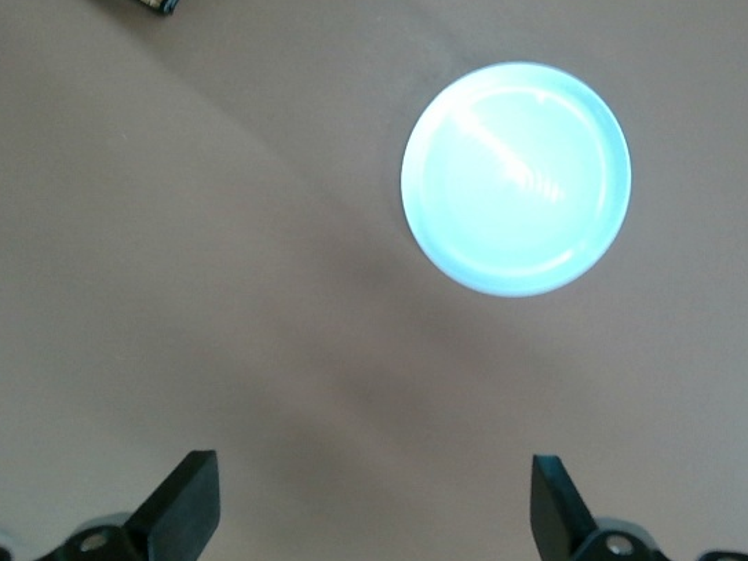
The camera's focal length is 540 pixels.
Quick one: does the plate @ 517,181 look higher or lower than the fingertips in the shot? higher
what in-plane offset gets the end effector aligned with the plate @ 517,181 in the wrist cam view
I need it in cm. 10.0 right, 10.4 up
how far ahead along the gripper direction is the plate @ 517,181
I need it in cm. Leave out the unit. 30.1
